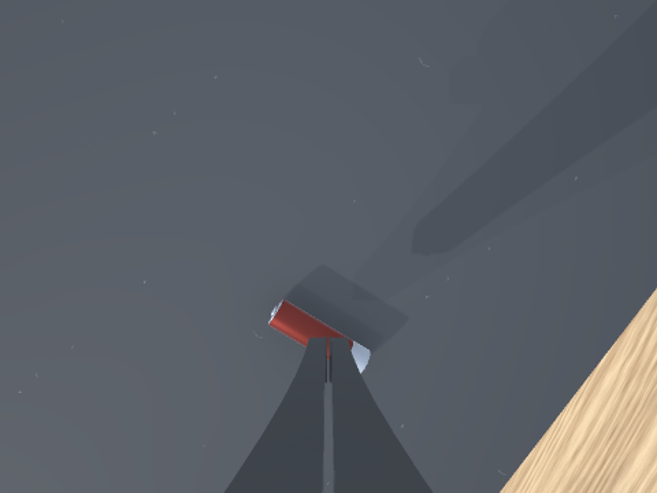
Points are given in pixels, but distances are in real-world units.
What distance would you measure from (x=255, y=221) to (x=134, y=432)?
0.424 feet

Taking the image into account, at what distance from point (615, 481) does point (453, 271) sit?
15.3 centimetres

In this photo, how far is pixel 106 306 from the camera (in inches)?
8.06

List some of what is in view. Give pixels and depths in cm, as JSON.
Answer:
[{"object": "battery", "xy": [310, 326], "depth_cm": 19.3}]

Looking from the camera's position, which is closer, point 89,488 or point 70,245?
point 70,245

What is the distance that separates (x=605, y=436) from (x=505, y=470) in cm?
5.7

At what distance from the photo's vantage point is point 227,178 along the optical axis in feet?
0.635

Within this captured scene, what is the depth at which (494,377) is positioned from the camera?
0.211 meters

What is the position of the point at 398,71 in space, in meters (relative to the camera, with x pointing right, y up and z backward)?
(0.032, 0.079, -0.185)

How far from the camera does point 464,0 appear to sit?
0.590ft

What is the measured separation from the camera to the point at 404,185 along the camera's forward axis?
194mm

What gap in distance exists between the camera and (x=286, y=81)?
186mm

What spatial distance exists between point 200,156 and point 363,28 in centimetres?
9.3

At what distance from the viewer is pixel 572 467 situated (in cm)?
22.3

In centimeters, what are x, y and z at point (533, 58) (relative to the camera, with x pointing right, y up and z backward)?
(9.2, 8.5, -18.4)

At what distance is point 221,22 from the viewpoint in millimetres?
182
